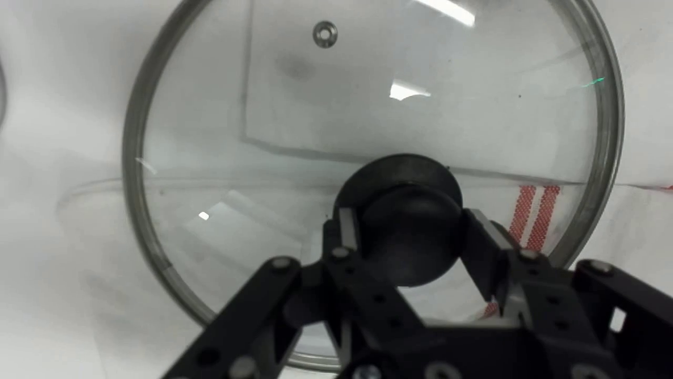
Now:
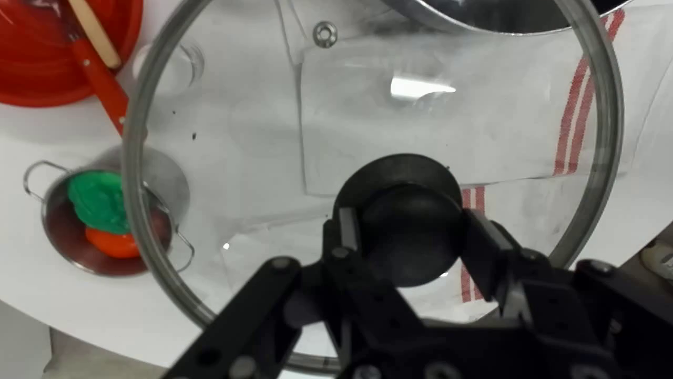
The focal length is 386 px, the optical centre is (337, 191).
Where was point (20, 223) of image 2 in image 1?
out of view
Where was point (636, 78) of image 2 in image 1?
out of view
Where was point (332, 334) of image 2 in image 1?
on the gripper
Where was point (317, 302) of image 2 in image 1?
on the gripper
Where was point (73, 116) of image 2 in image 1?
out of view
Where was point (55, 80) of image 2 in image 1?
out of view
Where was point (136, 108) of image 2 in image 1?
moved
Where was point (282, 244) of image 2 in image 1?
[188, 212]
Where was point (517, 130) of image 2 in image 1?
[635, 86]
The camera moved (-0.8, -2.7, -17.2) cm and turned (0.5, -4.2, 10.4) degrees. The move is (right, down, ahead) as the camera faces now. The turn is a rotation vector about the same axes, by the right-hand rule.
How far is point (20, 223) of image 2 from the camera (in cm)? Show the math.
Match in image 1: out of view, so can't triangulate
Depth by eye: about 36.0 cm
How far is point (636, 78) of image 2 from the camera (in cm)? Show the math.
Match in image 1: out of view, so can't triangulate
Depth by eye: about 35.8 cm
